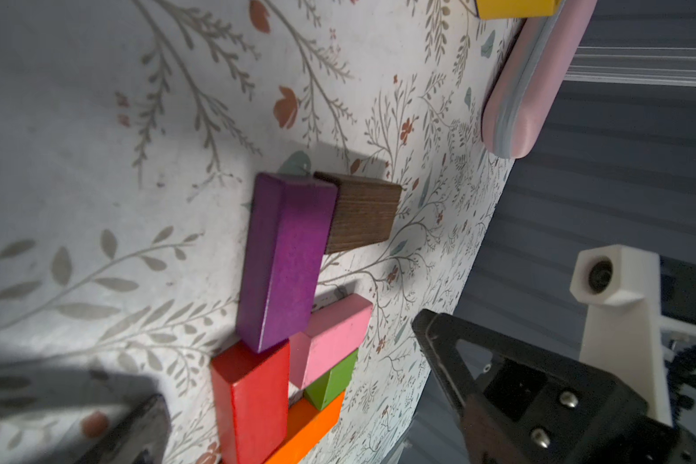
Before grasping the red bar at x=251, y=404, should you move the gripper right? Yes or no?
No.
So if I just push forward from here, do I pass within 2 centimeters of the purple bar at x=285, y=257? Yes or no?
No.
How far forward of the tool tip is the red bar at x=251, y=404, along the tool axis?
Approx. 0.5 inches.
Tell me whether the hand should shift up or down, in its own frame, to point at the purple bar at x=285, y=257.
Up.
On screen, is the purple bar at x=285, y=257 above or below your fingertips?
Above.
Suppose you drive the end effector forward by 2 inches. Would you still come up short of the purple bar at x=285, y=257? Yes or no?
No.
